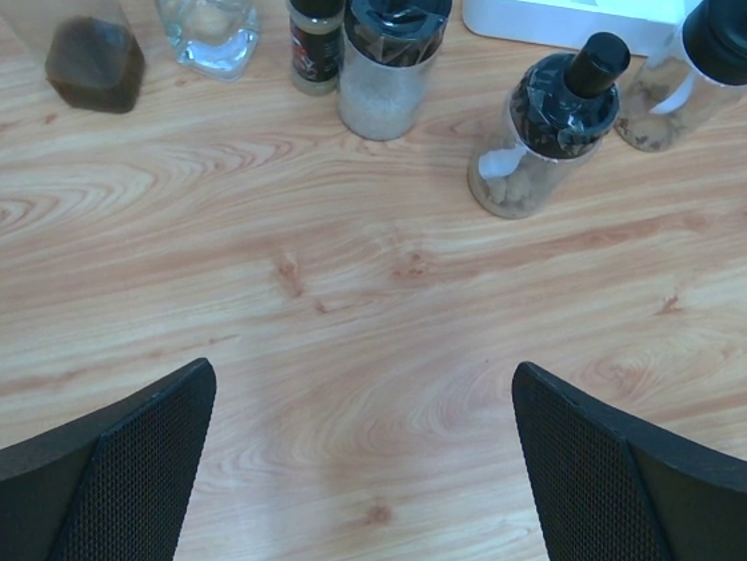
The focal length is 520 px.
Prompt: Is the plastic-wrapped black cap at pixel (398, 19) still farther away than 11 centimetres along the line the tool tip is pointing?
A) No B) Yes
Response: B)

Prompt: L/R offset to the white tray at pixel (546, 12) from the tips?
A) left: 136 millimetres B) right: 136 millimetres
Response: B)

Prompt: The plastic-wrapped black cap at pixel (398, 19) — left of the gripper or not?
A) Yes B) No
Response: B)

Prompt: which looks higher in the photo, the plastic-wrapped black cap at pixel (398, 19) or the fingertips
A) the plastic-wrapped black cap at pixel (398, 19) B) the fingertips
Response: A)

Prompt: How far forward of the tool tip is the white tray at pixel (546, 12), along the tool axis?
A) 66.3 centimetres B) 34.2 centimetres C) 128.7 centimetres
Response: B)

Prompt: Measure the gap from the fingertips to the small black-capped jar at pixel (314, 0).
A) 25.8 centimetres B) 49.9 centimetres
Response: A)

